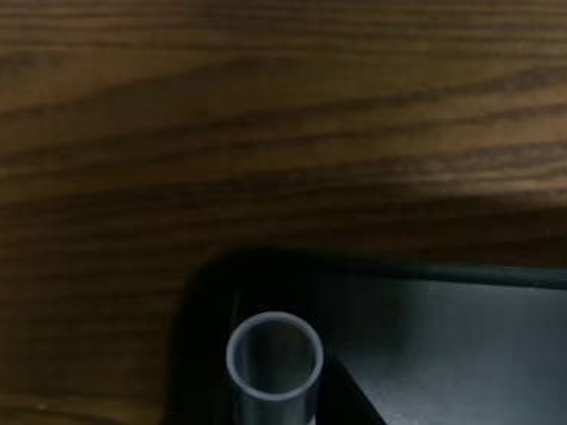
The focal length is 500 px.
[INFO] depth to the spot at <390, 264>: 16.9 centimeters
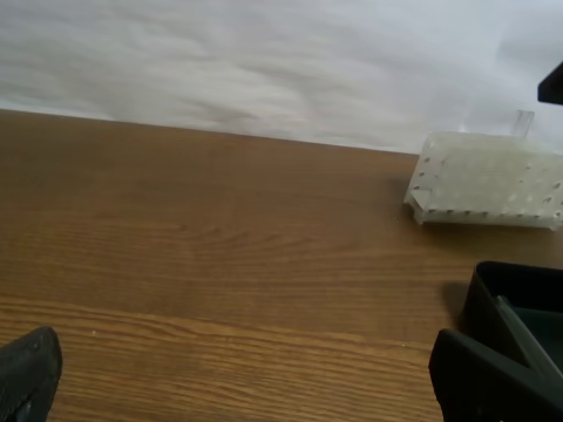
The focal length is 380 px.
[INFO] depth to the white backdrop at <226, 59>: 54.9 centimeters
